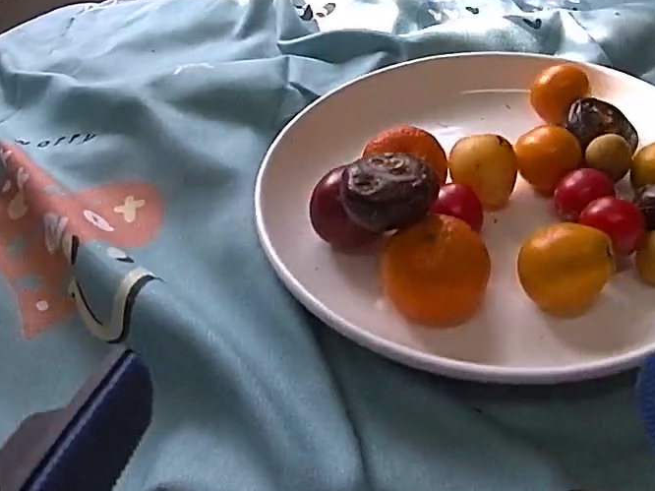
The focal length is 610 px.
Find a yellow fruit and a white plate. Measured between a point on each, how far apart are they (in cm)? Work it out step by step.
Yellow fruit: pixel (565, 262), depth ≈ 24.1 cm
White plate: pixel (509, 342), depth ≈ 24.3 cm
Offset across the image ≈ 4.1 cm
Depth offset = 24.3 - 24.1 = 0.2 cm
Straight-line distance = √(offset across the image² + depth offset²) = √(4.1² + 0.2²) = 4.1 cm
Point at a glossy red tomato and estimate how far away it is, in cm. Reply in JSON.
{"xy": [580, 187], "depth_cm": 28.2}
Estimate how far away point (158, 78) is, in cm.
37.2
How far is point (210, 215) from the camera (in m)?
0.301
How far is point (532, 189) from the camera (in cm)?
32.3
